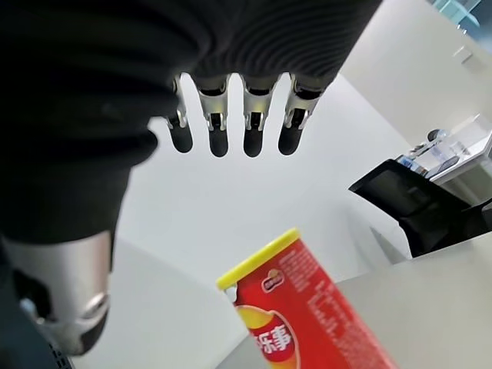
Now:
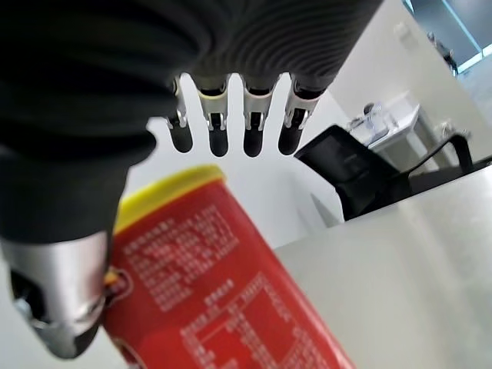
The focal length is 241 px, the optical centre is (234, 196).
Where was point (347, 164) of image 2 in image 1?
[410, 195]
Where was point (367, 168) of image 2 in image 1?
[434, 200]
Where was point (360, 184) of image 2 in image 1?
[426, 217]
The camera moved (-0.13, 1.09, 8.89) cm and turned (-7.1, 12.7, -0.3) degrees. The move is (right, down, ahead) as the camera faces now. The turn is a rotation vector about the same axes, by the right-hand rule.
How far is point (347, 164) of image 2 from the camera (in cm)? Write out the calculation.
In image 1: (410, 195)
Lens distortion: small
With the camera's turn undone = (410, 195) rotated by (7.1, -12.7, 0.3) degrees = (339, 167)
Disparity in x = 339 - 347 = -8 px, too small to triangulate
Depth by eye ~ 105.7 cm
